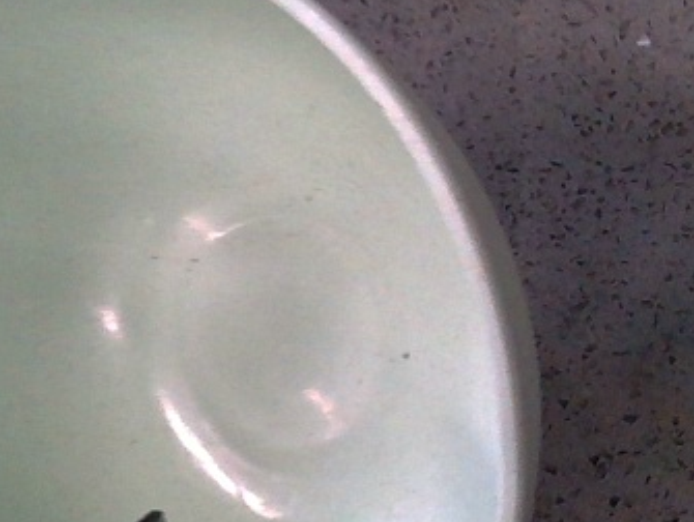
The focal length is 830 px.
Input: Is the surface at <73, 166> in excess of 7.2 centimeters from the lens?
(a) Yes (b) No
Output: (a) Yes
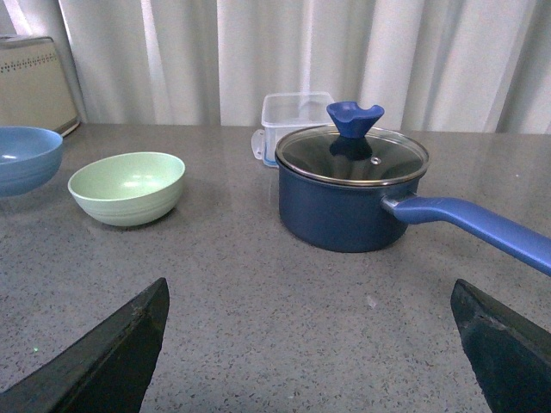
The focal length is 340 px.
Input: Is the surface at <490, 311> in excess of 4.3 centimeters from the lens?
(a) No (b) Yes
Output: (b) Yes
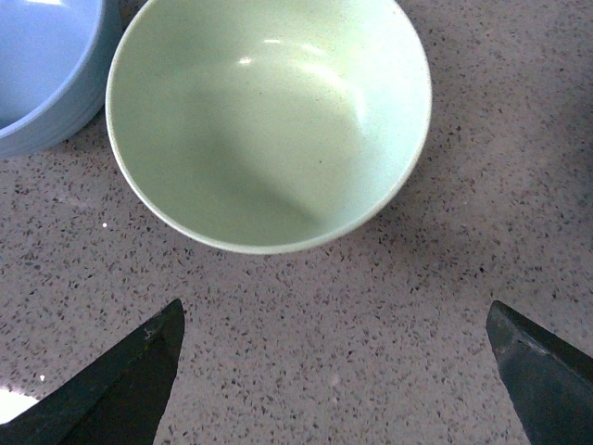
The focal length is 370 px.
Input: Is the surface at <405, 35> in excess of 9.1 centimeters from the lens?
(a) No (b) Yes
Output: (b) Yes
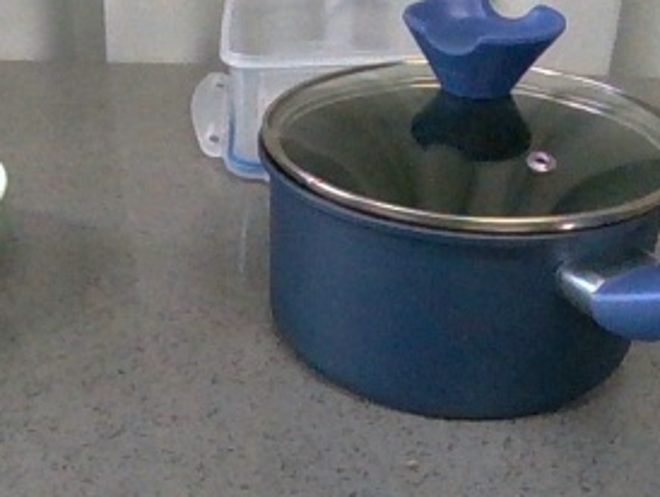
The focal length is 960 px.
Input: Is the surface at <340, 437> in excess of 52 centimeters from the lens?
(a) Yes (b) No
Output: (b) No
